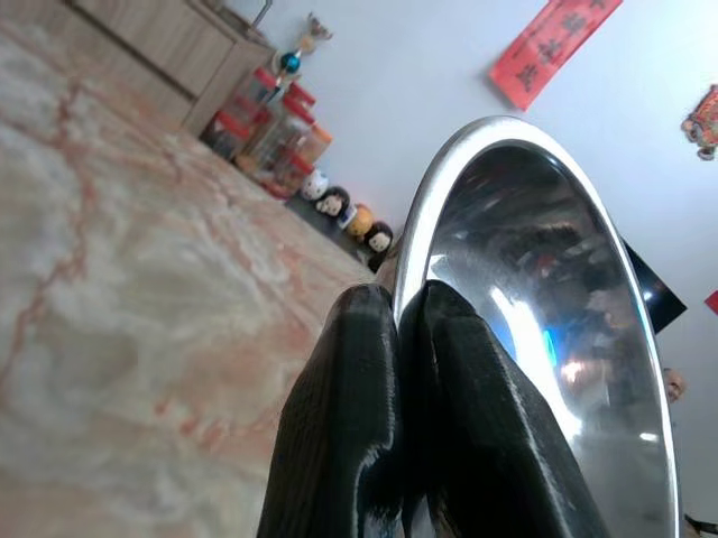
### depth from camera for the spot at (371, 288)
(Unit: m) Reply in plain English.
Around 0.088 meters.

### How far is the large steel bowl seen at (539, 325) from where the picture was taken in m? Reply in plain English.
I'd estimate 0.188 meters.

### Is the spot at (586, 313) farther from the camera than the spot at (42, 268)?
No.

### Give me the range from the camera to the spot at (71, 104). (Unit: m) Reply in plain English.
I'd say 0.543 meters.

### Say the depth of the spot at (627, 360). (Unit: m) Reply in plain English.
Somewhere near 0.195 meters.

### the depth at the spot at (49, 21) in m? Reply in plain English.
Maybe 0.916 meters.

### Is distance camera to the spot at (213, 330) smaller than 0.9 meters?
Yes.

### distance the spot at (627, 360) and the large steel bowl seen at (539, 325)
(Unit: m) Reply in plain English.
Roughly 0.045 meters in a straight line.

